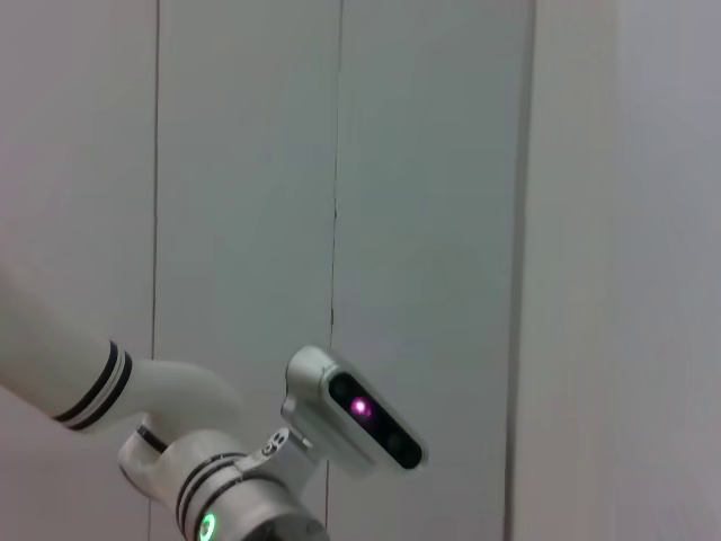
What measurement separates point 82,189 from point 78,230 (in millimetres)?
86

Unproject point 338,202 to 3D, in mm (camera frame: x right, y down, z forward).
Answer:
(-60, -146, 1397)

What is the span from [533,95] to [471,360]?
21.02 inches

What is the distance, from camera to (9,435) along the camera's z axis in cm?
149.0

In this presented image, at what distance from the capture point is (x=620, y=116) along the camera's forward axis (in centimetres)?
93.3

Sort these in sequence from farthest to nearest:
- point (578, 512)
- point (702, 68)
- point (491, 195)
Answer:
point (491, 195) > point (578, 512) > point (702, 68)

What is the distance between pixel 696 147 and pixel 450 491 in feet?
2.983

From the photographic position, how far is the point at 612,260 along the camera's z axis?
95.1cm

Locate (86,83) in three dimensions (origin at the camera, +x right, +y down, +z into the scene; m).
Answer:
(-0.586, -0.394, 1.434)

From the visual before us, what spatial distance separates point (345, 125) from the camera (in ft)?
4.544

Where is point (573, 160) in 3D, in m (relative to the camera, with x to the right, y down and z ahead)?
(0.330, -0.180, 1.098)

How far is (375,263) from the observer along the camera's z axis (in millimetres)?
1396

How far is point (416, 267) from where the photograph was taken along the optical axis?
138.8 cm

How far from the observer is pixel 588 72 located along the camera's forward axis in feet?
3.451

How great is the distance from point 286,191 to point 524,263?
1.648 ft

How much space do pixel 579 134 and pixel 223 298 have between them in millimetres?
780

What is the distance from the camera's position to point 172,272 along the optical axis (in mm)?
1446

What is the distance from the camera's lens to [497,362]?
4.539 ft

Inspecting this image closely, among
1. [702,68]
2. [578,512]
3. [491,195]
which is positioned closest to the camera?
[702,68]

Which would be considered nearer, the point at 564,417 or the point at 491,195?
the point at 564,417

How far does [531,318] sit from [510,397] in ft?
0.629

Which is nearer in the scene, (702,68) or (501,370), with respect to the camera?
(702,68)

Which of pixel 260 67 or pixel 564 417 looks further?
pixel 260 67
